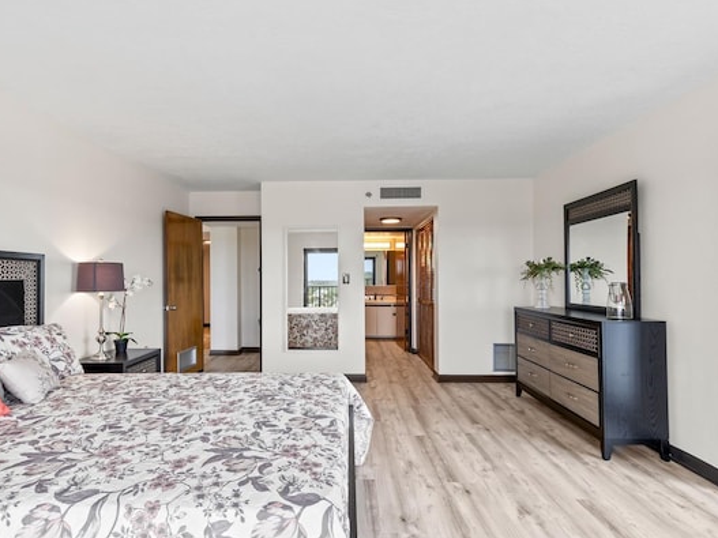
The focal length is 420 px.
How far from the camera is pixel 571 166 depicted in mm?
4450

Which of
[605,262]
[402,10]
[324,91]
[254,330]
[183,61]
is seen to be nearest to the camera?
[402,10]

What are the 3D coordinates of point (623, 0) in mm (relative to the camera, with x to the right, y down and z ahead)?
(1127, -1151, 1906)

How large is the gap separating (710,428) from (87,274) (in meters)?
4.40

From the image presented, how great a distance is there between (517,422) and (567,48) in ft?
9.77

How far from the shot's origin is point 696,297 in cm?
288

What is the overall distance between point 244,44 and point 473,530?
2734mm

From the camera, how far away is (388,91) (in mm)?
2744

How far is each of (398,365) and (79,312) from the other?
4285 millimetres

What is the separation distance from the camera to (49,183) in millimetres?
2971

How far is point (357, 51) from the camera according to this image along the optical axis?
224 centimetres

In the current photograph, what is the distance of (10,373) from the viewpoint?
200 centimetres

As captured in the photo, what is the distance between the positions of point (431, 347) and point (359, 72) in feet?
14.3

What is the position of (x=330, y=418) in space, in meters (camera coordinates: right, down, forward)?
(-0.13, 0.65, 1.83)

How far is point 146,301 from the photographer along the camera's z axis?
173 inches

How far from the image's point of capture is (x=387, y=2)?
1.85 m

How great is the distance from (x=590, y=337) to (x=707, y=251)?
909 millimetres

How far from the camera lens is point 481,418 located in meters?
3.95

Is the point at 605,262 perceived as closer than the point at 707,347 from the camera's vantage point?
No

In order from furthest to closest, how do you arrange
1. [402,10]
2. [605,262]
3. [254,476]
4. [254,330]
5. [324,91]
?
[254,330], [605,262], [324,91], [402,10], [254,476]

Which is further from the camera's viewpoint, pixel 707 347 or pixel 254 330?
pixel 254 330

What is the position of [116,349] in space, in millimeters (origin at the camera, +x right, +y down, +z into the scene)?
(-2026, 670, 3395)

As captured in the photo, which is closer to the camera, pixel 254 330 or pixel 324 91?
pixel 324 91
